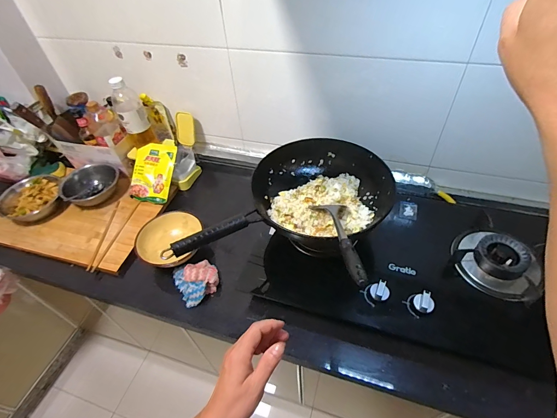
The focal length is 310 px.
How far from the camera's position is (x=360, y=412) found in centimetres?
115.8

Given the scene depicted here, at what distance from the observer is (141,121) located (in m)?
0.93

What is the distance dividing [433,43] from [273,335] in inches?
28.93

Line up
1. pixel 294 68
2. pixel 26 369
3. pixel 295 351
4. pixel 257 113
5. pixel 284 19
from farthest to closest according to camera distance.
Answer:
pixel 26 369 → pixel 257 113 → pixel 294 68 → pixel 284 19 → pixel 295 351

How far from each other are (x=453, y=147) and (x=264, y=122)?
0.55 meters

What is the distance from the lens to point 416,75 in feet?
2.58

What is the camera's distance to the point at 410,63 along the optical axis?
0.78 meters

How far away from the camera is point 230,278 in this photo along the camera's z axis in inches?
33.43

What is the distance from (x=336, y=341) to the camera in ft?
2.29

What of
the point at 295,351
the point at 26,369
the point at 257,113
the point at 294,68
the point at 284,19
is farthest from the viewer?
the point at 26,369

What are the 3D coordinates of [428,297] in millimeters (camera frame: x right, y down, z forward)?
(303, 178, 627)

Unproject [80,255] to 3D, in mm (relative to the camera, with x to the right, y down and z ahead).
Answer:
(-542, 126, 850)

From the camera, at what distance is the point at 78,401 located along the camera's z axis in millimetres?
1281

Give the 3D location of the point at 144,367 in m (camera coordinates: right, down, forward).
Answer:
(-0.578, 0.684, 1.345)

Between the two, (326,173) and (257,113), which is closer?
(326,173)

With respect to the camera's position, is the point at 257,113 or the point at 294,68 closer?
the point at 294,68

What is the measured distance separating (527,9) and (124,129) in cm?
102.0

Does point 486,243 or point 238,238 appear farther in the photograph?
point 238,238

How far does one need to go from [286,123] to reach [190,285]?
22.53 inches

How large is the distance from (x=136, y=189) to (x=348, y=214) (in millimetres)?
655

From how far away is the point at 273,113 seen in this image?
3.208ft

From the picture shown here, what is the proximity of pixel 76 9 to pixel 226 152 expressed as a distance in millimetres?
693

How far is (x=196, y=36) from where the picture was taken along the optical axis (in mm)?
1481
